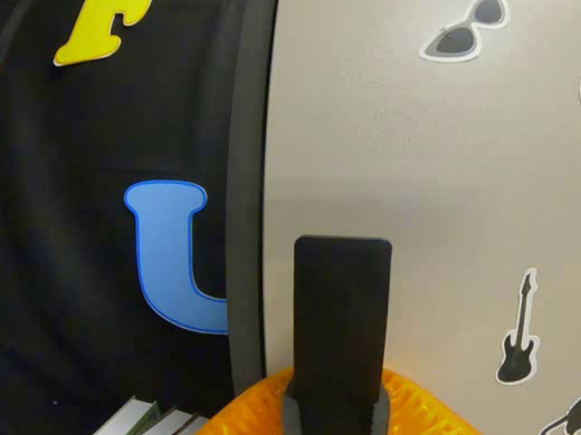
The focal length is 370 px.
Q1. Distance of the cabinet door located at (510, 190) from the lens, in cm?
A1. about 12.5 centimetres

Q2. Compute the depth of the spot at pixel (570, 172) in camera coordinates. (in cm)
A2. about 11.9 centimetres

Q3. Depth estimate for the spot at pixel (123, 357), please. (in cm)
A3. about 62.1 centimetres

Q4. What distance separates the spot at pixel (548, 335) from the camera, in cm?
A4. about 12.3 centimetres

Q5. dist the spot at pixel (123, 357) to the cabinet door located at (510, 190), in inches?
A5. about 28.7 inches

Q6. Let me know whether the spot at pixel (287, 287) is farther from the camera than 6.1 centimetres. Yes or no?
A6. yes

